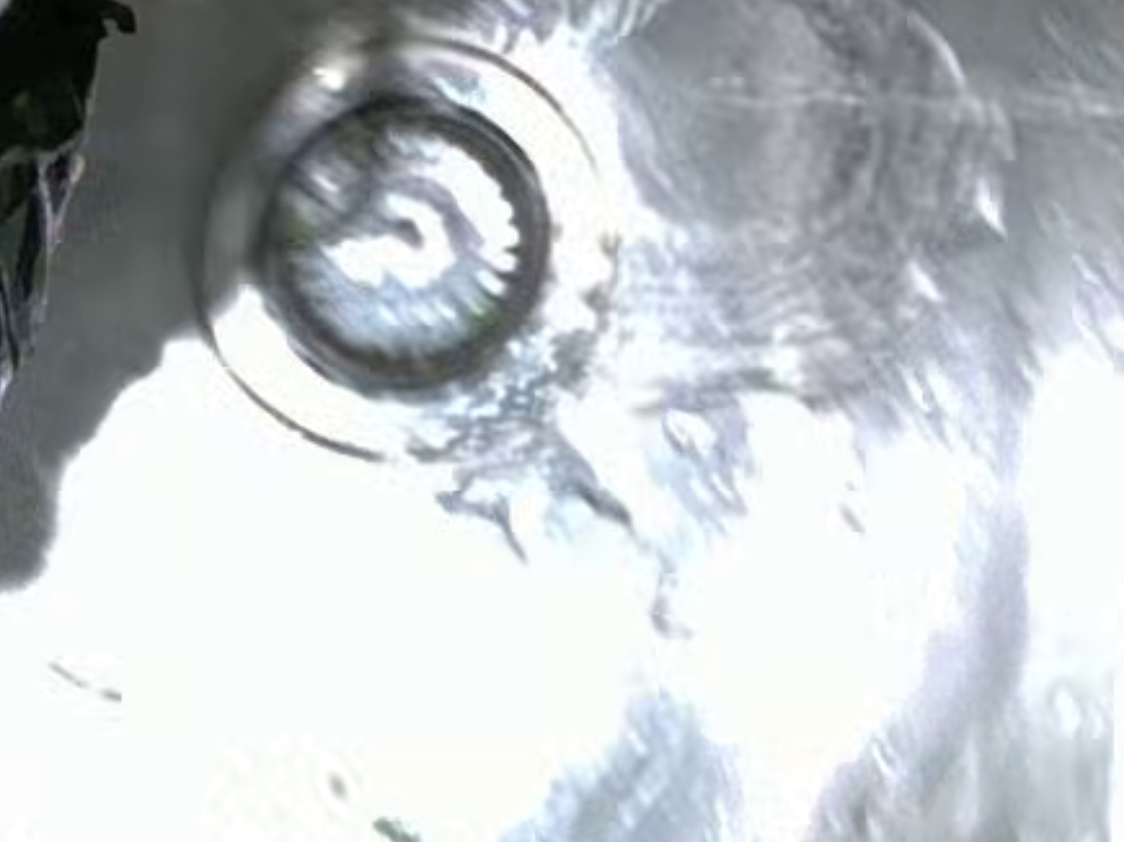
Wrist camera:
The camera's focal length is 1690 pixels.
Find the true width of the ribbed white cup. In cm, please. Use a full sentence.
The camera can't see the ribbed white cup from here.
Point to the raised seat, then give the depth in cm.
The camera can't see the raised seat from here.
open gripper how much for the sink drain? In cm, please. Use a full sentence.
The span of the sink drain from edge to edge is 11.1 cm.
